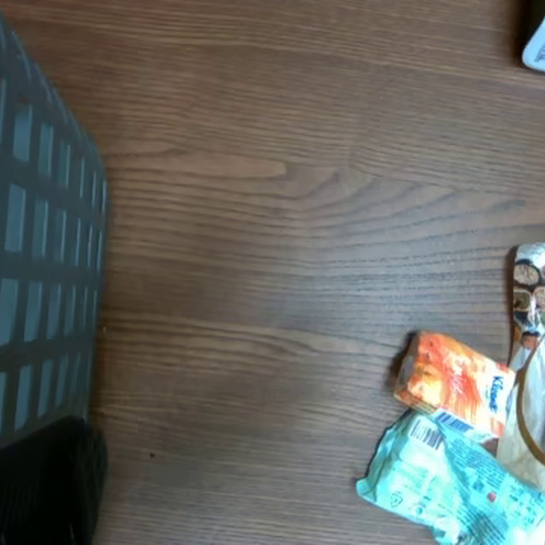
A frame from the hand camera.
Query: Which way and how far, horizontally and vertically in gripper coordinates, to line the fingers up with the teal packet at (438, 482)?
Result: right: 0.072 m / down: 0.204 m
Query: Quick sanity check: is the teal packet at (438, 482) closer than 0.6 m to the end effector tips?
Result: yes
